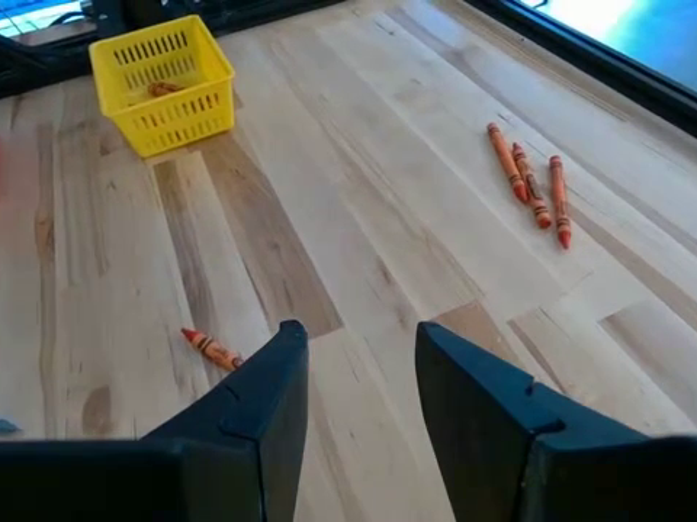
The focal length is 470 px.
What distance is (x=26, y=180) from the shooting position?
413mm

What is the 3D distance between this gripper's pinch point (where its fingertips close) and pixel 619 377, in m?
0.211

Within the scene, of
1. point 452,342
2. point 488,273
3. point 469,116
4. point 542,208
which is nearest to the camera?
point 452,342

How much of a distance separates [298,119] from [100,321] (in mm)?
250

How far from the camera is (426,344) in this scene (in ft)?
0.319

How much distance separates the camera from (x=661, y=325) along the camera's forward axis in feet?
0.917

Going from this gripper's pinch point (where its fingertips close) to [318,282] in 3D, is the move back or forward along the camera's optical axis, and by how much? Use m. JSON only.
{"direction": "forward", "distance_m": 0.207}

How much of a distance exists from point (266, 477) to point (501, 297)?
0.262 metres

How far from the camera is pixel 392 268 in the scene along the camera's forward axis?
0.320 metres

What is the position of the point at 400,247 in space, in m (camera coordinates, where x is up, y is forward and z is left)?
(0.010, 0.332, -0.036)

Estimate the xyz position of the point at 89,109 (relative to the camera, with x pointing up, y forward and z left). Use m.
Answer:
(0.162, 0.487, 0.277)

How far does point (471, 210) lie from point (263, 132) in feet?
0.673

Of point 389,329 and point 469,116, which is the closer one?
point 389,329

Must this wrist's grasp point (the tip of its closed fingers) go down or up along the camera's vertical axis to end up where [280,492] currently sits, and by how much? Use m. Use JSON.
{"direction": "down", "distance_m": 0.017}

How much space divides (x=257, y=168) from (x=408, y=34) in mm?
269

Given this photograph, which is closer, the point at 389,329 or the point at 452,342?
the point at 452,342

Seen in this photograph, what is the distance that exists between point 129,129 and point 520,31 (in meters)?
0.416

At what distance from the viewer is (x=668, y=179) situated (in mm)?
357

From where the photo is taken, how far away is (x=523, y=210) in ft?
1.137

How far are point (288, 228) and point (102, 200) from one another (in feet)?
0.557

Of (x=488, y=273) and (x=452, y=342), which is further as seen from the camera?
(x=488, y=273)

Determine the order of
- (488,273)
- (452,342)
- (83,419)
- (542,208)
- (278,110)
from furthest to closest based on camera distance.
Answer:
(278,110), (542,208), (488,273), (83,419), (452,342)

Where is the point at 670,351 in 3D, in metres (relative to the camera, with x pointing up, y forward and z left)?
(-0.050, 0.269, -0.178)

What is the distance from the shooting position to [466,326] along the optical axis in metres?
0.287

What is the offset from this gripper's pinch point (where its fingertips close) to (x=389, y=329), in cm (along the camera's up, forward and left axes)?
(-2.3, 18.0, -2.0)

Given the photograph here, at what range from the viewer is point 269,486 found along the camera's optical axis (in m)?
0.062

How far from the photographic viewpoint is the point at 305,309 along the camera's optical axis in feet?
0.994
